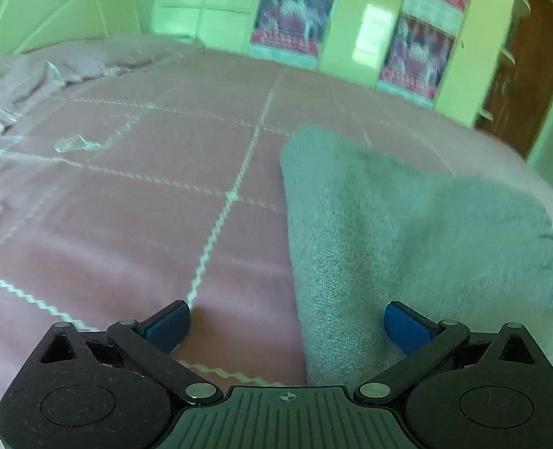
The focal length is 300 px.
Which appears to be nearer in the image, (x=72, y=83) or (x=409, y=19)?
(x=72, y=83)

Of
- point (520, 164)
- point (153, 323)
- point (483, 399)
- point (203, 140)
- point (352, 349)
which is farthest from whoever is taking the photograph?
point (520, 164)

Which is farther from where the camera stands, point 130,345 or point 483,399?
point 130,345

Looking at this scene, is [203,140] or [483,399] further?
[203,140]

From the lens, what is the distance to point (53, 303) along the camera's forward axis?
0.128 metres

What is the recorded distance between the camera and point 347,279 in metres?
0.151

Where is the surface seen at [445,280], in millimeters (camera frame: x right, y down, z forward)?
(108, 35, 168)

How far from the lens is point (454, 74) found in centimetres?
143.6

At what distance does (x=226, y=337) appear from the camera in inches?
5.65

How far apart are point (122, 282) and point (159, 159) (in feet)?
0.499

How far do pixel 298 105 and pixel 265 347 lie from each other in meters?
0.459

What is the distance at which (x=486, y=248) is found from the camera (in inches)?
7.61

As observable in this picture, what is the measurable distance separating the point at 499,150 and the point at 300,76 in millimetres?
783

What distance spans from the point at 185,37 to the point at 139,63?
1.012 m

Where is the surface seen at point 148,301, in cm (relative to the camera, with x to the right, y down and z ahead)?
(-7.0, 4.1, 14.9)

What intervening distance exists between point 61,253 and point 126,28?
1446mm

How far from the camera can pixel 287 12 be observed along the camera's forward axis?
4.369 ft

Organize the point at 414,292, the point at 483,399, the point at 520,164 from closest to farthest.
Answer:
the point at 483,399, the point at 414,292, the point at 520,164

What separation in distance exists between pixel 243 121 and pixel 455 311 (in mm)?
331

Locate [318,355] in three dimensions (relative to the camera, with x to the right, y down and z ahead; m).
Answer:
(0.019, 0.060, 0.128)

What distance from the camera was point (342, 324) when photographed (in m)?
0.134

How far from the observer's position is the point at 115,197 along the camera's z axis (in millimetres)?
214

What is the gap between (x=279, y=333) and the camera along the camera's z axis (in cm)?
15.3
